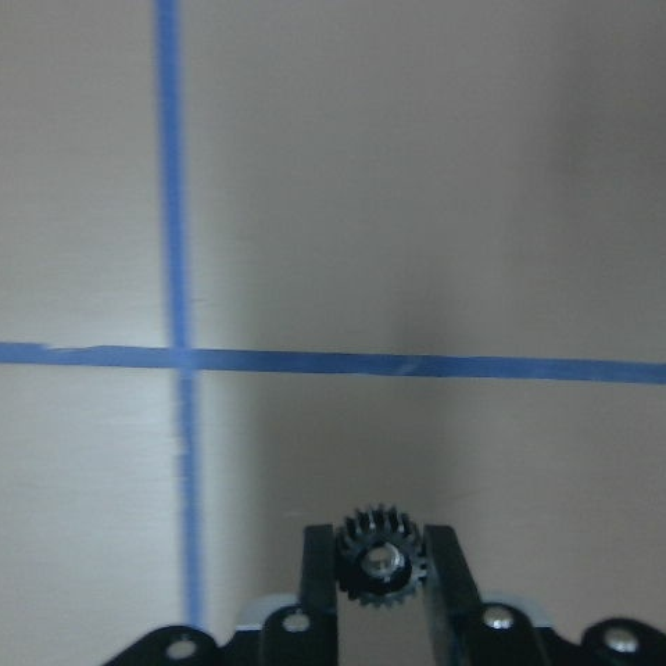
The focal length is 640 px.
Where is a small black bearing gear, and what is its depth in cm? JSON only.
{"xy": [382, 562], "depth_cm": 13.9}
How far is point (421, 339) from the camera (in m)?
0.292
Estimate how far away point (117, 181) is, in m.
0.284
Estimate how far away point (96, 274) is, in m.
0.290
